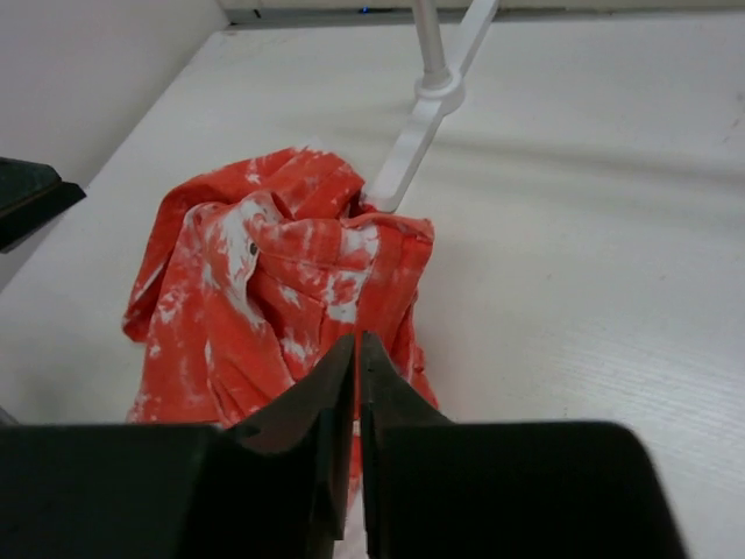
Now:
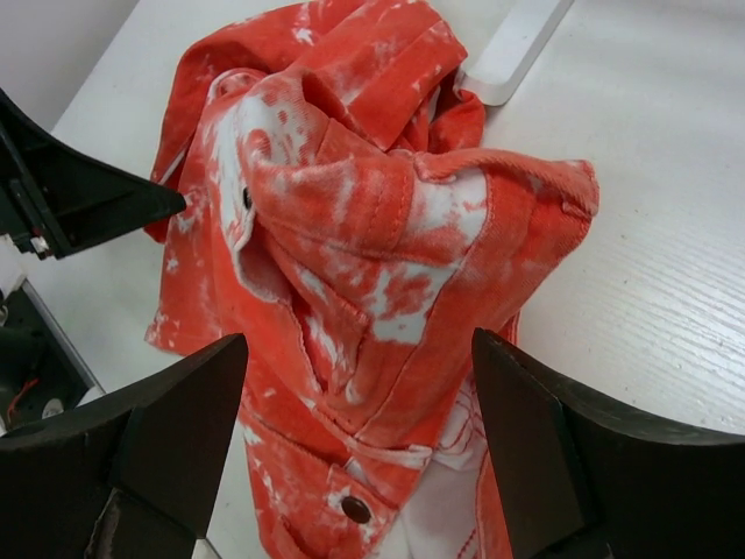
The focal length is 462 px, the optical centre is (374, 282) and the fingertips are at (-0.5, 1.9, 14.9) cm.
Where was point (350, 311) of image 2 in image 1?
[314, 302]
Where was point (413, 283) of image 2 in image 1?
[346, 283]
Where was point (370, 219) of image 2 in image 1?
[321, 246]
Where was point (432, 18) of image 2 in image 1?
[339, 162]
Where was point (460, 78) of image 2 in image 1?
[362, 197]
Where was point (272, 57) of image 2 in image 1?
[233, 193]
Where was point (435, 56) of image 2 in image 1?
[345, 184]
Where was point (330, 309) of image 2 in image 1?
[301, 308]
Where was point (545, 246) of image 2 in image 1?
[412, 259]
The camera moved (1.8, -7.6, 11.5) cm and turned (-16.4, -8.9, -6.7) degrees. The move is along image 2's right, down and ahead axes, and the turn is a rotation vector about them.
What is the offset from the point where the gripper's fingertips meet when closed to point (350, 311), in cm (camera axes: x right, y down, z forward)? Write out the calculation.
Match in image 1: (314, 302)
Lens distortion: small
With the camera's turn undone = (314, 302) rotated by (16.4, 8.9, 6.7) degrees = (392, 165)
Disparity in y = 165 - 311 = -146 px
Pixels from centre = 165 - 282 = -117 px
Depth = (focal length * move down - pixels from centre * move ahead) / disparity = (462 * (-7.6) - (-117) * 11.5) / (-146) = (-3511.2 - (-1345.5)) / (-146) = -2165.7 / (-146) = 14.8 cm
Right of the camera = (x - centre x) * depth / focal length = (350 - 374) * 14.8 / 462 = -0.8 cm
Down from the camera = (y - centre y) * depth / focal length = (311 - 282) * 14.8 / 462 = 0.9 cm
Offset = (right, down, depth) - fingertips = (-0.8, 0.9, 14.8) - (-0.5, 1.9, 14.9) = (-0.3, -1.0, -0.1) cm
Would closing now pinch that exact spot? maybe
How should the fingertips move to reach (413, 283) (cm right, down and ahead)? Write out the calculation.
Match in image 1: (346, 283)
Lens distortion: small
With the camera's turn undone = (346, 283) rotated by (16.4, 8.9, 6.7) degrees = (427, 148)
Disparity in y = 148 - 283 = -135 px
Pixels from centre = 148 - 282 = -134 px
Depth = (focal length * move down - pixels from centre * move ahead) / disparity = (462 * (-7.6) - (-134) * 11.5) / (-135) = (-3511.2 - (-1541)) / (-135) = -1970.2 / (-135) = 14.6 cm
Right of the camera = (x - centre x) * depth / focal length = (413 - 374) * 14.6 / 462 = 1.2 cm
Down from the camera = (y - centre y) * depth / focal length = (283 - 282) * 14.6 / 462 = 0.0 cm
Offset = (right, down, depth) - fingertips = (1.2, 0.0, 14.6) - (-0.5, 1.9, 14.9) = (1.7, -1.9, -0.3) cm
Would closing now pinch that exact spot? maybe
